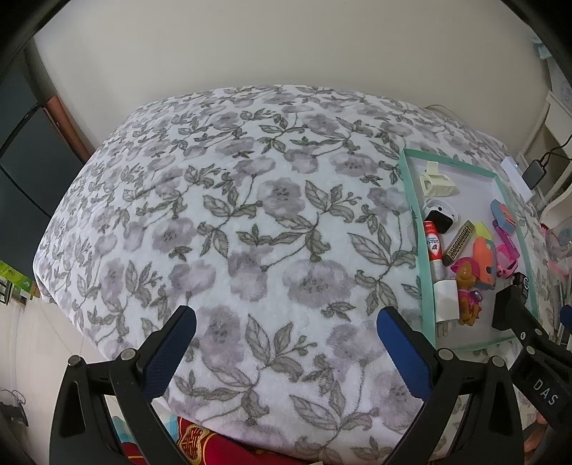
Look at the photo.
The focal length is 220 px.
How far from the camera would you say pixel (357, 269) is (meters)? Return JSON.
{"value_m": 0.234}
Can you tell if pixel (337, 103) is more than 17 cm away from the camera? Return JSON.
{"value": true}
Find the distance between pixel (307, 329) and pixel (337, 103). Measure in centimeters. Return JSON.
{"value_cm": 43.9}
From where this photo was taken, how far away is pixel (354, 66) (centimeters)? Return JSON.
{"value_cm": 38.1}
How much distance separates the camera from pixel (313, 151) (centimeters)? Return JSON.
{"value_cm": 32.5}
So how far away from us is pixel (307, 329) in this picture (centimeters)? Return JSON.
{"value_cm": 21.1}
